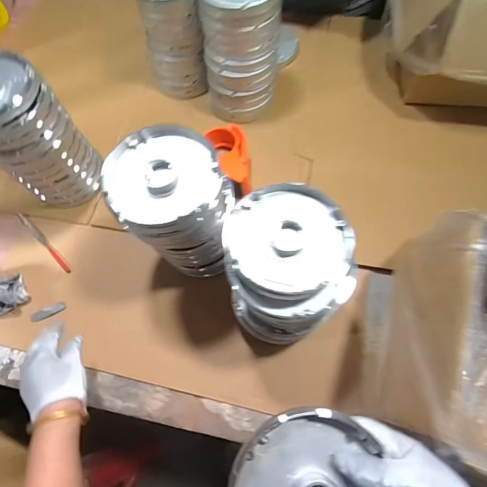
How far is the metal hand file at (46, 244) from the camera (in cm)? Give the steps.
Edge pixels: (19, 213), (70, 273)
Real span ≈ 14.5 cm
Span in the image = sqrt((70 - 19)^2 + (273 - 213)^2) = 79 px
Focal length ≈ 320 px
Depth = focal length * real span / span in the image = 320 * 14.5 / 79 = 58.7 cm
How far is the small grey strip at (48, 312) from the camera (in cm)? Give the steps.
Edge pixels: (30, 319), (66, 306)
Real span ≈ 6.4 cm
Span in the image = sqrt((66 - 30)^2 + (319 - 306)^2) = 38 px
Depth = focal length * real span / span in the image = 320 * 6.4 / 38 = 53.9 cm
